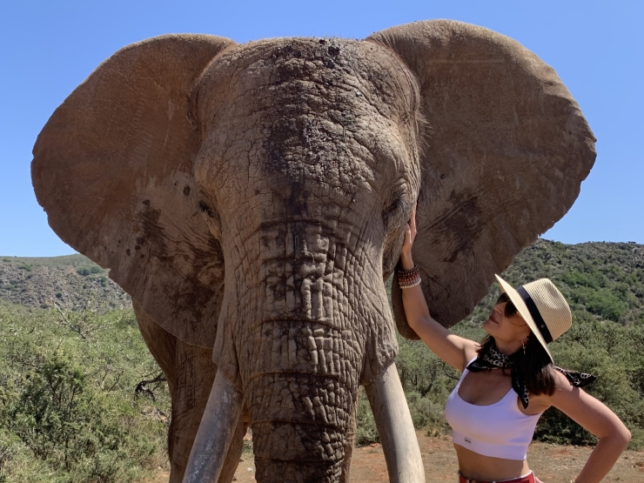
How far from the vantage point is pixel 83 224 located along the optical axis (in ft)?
13.0

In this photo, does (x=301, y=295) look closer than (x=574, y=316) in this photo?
Yes

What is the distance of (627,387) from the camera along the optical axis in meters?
12.5

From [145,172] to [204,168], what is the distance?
938 mm

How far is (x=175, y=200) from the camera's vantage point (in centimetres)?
367

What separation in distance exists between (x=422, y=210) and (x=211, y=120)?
1.20 meters

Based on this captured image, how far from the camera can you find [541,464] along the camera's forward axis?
9.74m

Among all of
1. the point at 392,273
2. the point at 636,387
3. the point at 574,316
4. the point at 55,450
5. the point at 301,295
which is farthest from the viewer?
the point at 574,316

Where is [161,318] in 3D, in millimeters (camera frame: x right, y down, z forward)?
(-883, 421, 3645)

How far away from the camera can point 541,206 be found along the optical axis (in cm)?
388

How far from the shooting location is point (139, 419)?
395 inches

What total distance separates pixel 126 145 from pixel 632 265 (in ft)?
123

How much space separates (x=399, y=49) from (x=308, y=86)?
89cm

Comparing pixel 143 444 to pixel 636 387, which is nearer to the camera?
pixel 143 444

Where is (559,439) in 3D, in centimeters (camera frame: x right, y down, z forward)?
(397, 332, 1111)

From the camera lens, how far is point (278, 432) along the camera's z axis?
7.80ft

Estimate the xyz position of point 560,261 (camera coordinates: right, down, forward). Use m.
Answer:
(11.90, 1.00, 33.20)

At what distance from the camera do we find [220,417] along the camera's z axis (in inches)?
105

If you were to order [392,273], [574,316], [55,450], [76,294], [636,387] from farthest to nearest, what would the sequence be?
1. [76,294]
2. [574,316]
3. [636,387]
4. [55,450]
5. [392,273]

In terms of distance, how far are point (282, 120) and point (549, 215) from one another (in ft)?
6.13

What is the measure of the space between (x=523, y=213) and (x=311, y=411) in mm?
2082

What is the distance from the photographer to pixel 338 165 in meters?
2.69

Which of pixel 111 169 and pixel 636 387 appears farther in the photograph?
pixel 636 387
